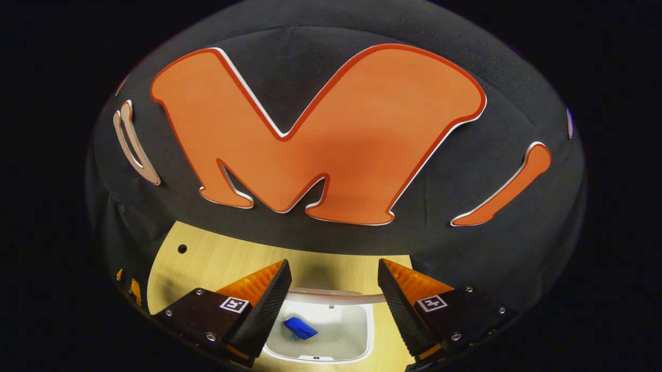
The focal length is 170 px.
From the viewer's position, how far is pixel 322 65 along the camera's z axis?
0.314 ft

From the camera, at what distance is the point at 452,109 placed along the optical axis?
11.0cm

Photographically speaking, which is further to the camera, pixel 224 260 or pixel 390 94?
pixel 224 260

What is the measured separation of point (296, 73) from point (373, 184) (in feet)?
0.505

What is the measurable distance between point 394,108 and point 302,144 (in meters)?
0.091

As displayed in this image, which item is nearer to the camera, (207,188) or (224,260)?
(207,188)

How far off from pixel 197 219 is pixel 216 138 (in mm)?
471

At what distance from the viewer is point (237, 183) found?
0.209 m

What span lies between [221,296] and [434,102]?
0.726ft

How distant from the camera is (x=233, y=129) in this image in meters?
0.139

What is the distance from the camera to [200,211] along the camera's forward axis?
13.82 inches

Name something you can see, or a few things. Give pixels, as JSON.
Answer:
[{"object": "open bin", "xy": [357, 334]}]

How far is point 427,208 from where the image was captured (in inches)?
9.60

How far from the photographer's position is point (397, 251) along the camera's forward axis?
1.649 ft

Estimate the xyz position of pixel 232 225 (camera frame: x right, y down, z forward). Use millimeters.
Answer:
(-273, 123, 405)

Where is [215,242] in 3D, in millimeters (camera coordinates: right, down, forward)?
(-469, 253, 541)

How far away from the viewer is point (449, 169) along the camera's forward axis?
0.173 meters
